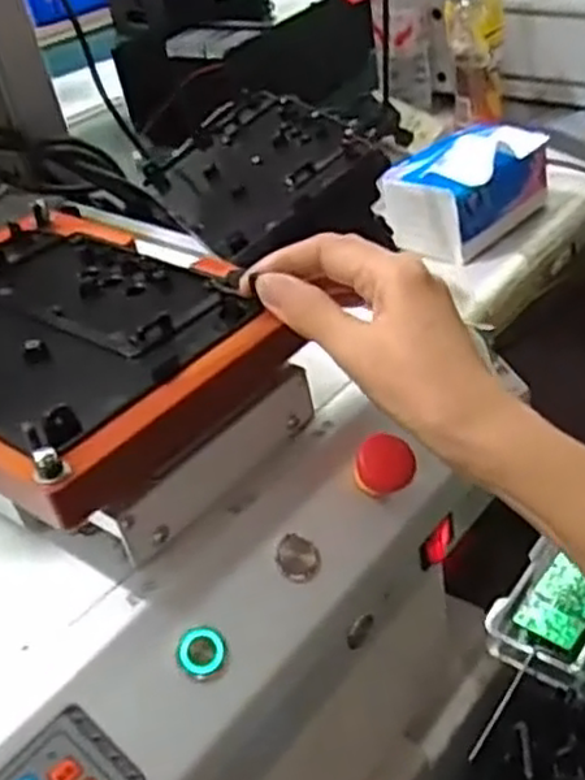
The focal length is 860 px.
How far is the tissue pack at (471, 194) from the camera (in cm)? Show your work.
Edge pixels: (392, 237), (548, 138)
True size ≈ 18.8 cm
Apparent size = √((548 − 392)² + (237 − 138)²) = 185 px
Distance = focal length × true size ÷ apparent size = 860 × 18.8 ÷ 185 = 87.4 cm
